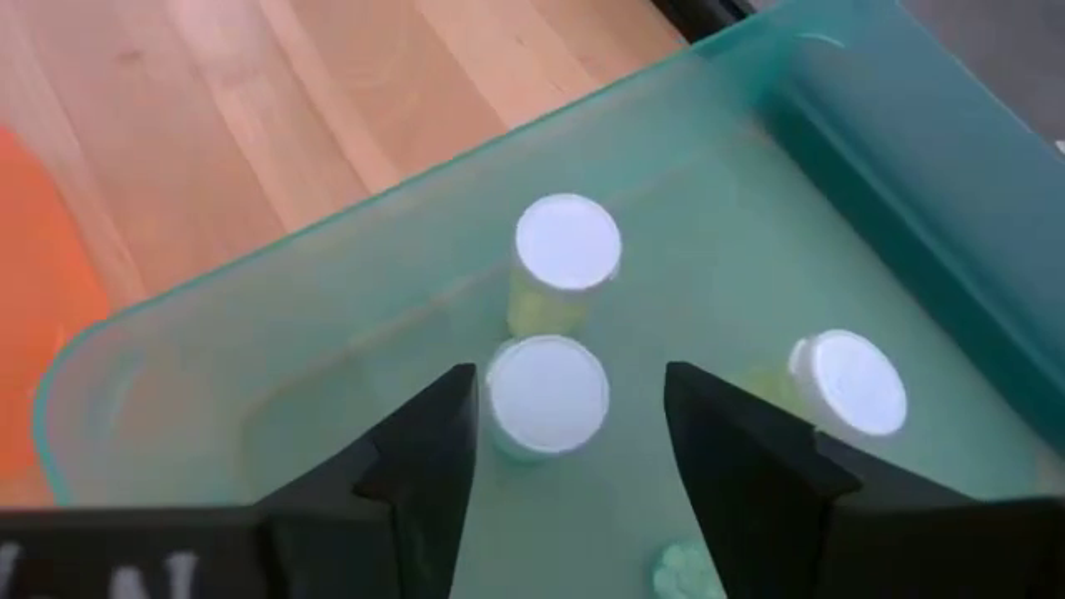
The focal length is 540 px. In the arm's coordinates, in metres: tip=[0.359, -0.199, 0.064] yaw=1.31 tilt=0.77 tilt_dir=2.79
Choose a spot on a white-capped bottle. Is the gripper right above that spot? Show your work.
White-capped bottle: at (548, 395)
Where the gripper would land: (582, 394)
Error right in the image: about -0.006 m
Error up in the image: about 0.000 m
Image right, in the arm's axes = (cos(yaw), sin(yaw)) = (cos(1.31), sin(1.31)) = (0.258, 0.966)
Image up, in the arm's axes = (-sin(yaw), cos(yaw)) = (-0.966, 0.258)
Move = error right * image right + error up * image up = -0.006 * (0.258, 0.966) + 0.000 * (-0.966, 0.258) = (-0.002, -0.006) m
Goal = tip + move = (0.359, -0.199) + (-0.002, -0.006) = (0.357, -0.205) m
Length of the move = sqrt((-0.002)^2 + (-0.006)^2) = 0.006 m
Lined up (within 0.02 m)? 0.006 < 0.02, so yes
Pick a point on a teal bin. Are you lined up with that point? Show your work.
Teal bin: at (866, 185)
Where the gripper would land: (582, 394)
Error right in the image: about 0.120 m
Error up in the image: about 0.093 m
Image right, in the arm's axes = (cos(yaw), sin(yaw)) = (cos(1.31), sin(1.31)) = (0.258, 0.966)
Image up, in the arm's axes = (-sin(yaw), cos(yaw)) = (-0.966, 0.258)
Move = error right * image right + error up * image up = 0.120 * (0.258, 0.966) + 0.093 * (-0.966, 0.258) = (-0.059, 0.140) m
Goal = tip + move = (0.359, -0.199) + (-0.059, 0.140) = (0.300, -0.059) m
Length of the move = sqrt((-0.059)^2 + 0.140^2) = 0.152 m
Lined up (within 0.02 m)? 0.152 >= 0.02, so no
